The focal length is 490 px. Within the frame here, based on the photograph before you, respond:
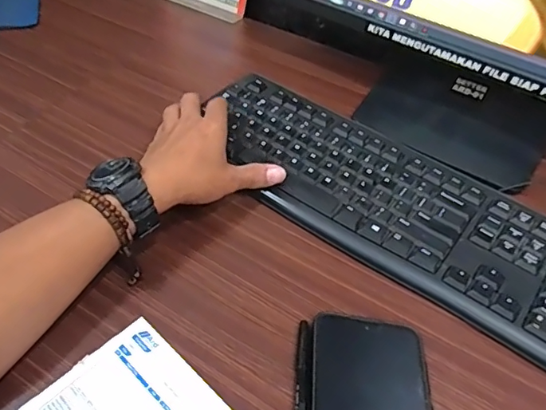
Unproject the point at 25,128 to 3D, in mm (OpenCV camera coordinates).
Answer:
(-273, -85, 501)

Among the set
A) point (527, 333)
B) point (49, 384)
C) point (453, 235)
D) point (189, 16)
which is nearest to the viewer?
point (49, 384)

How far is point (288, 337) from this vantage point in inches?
14.93

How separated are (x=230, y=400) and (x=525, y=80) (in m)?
0.42

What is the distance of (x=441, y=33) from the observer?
1.773 feet

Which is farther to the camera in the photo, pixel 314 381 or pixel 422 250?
pixel 422 250

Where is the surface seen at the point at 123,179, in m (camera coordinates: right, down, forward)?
(-0.113, -0.019, 0.354)

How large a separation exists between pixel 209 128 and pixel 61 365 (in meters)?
0.23

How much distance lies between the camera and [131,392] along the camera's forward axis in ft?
1.07

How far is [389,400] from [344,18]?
0.53 meters

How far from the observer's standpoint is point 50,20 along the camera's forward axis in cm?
64.6

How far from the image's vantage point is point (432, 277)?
0.43m

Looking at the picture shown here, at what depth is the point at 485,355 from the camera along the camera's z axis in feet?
1.31

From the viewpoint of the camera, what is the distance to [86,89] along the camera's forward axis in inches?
21.83

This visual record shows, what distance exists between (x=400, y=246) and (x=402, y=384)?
4.86 inches

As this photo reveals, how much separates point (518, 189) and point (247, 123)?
279mm

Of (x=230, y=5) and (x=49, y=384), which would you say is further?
(x=230, y=5)

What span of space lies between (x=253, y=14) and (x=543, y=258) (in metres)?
0.50

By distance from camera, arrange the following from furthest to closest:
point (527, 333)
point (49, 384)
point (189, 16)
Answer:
1. point (189, 16)
2. point (527, 333)
3. point (49, 384)

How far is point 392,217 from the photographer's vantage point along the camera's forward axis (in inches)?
18.14

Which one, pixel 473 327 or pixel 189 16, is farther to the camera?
pixel 189 16

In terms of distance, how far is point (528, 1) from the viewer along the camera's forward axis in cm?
48.5

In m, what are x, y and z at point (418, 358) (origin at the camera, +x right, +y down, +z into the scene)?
(0.102, 0.111, 0.373)
